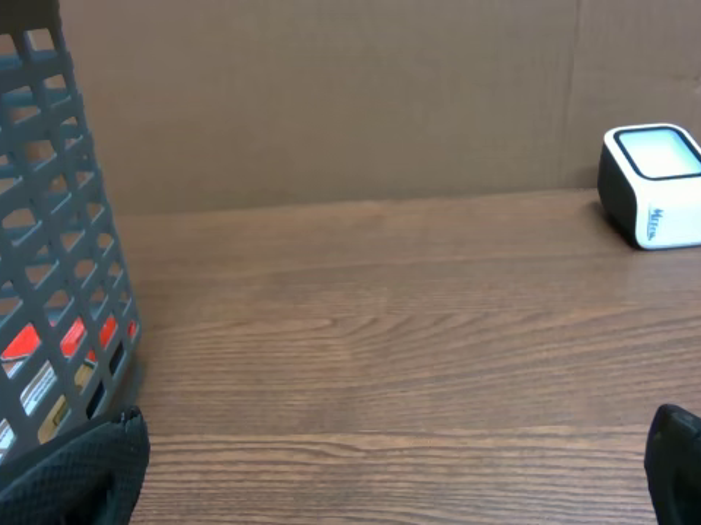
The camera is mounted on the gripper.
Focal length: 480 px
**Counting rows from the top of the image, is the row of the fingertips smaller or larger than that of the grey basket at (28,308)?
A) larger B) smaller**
A)

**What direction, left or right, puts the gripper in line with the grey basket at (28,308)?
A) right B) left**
B)

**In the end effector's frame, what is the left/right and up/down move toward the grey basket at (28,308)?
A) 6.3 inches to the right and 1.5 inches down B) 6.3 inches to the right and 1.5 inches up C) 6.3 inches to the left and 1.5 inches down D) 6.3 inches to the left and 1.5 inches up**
C)

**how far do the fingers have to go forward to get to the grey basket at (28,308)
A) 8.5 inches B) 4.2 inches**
B)

